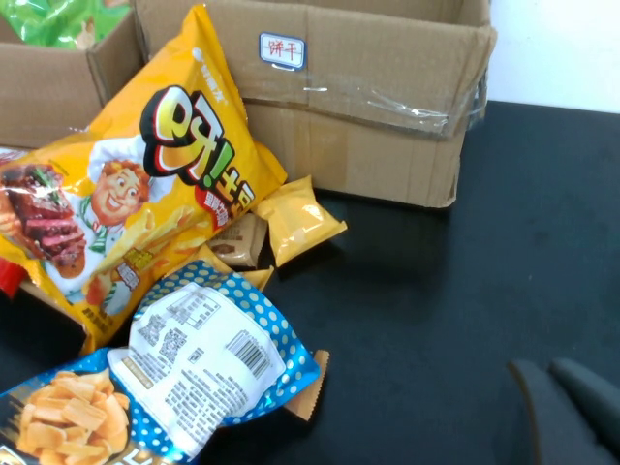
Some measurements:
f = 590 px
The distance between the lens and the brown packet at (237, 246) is 52.2cm.
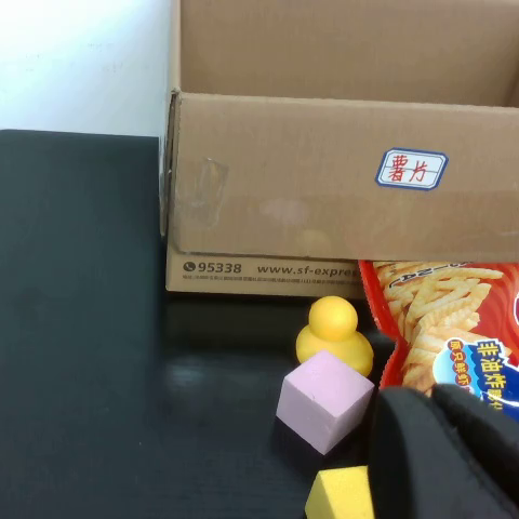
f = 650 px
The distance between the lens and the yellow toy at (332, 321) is 40.4cm.
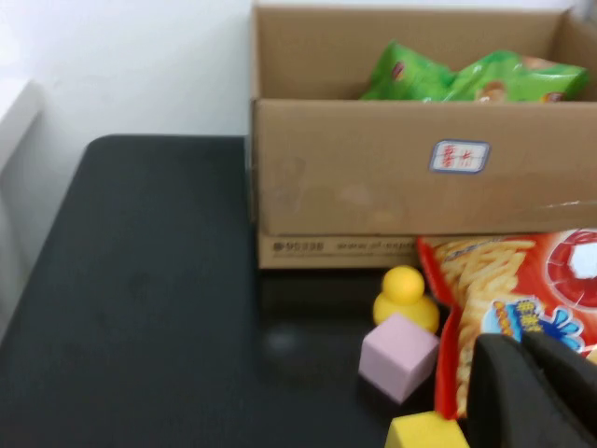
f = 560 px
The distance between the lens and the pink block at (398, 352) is 36.2cm.
